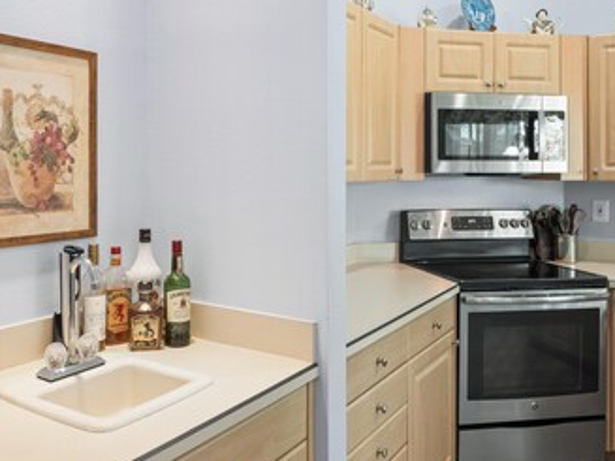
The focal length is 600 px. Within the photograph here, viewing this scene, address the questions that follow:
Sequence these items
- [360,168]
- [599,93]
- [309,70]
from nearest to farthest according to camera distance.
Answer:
[309,70] < [360,168] < [599,93]

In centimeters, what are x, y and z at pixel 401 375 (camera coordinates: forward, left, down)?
(228, -33, 51)

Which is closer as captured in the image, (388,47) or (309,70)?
(309,70)

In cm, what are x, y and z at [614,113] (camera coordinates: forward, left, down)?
(317, -156, -61)

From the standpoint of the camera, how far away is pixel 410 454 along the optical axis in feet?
7.85

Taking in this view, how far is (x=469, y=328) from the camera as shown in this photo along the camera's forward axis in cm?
276

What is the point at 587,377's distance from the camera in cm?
297

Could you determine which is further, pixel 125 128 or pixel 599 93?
pixel 599 93

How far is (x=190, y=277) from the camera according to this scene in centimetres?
186

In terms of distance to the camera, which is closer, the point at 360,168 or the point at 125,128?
the point at 125,128

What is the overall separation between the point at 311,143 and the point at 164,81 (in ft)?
1.91

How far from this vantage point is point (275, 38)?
1629 mm

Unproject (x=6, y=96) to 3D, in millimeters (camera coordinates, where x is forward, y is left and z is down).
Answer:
(1467, 789, -349)

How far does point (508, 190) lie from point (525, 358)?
104 cm

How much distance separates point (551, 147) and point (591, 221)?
635 millimetres

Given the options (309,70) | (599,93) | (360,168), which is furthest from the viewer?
(599,93)

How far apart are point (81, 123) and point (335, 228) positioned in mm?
796

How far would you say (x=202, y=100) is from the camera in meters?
1.78

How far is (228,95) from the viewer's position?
1.72m

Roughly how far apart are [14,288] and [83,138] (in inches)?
18.2

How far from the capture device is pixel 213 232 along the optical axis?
180 cm

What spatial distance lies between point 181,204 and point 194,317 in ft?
1.15

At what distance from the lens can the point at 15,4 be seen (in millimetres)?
1466
